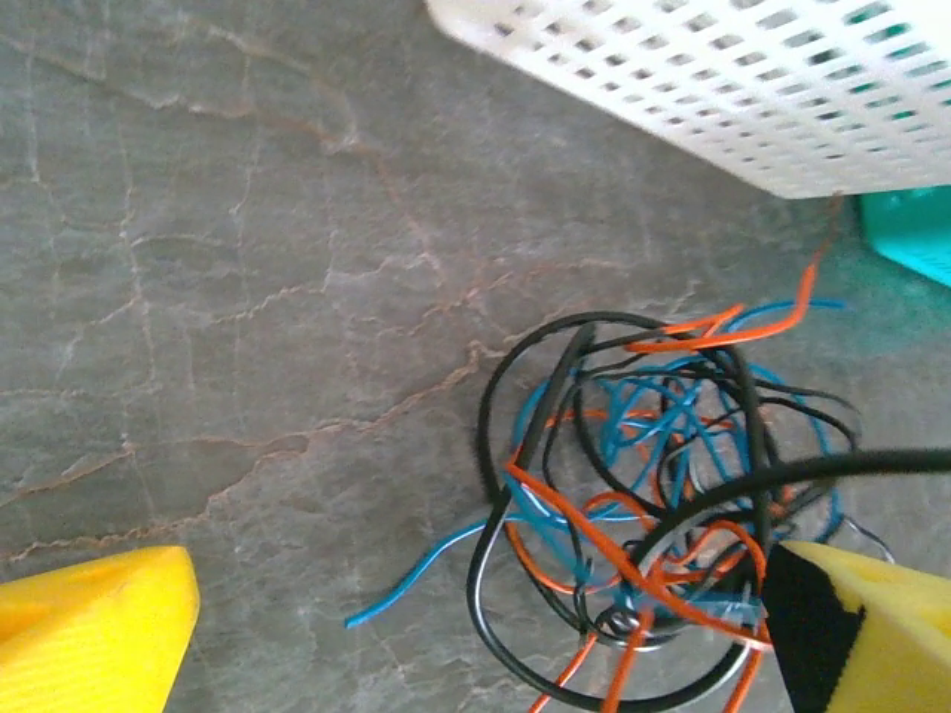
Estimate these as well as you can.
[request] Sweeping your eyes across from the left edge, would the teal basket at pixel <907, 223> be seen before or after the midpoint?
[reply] after
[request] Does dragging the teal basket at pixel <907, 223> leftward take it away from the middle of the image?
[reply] no
